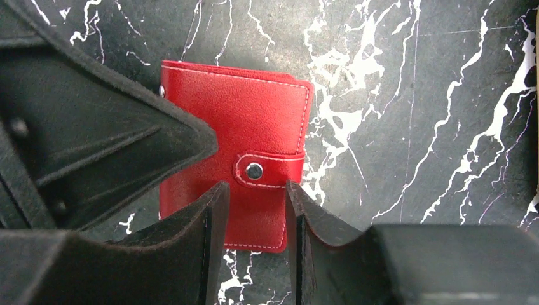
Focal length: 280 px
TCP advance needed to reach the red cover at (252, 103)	1.2 in
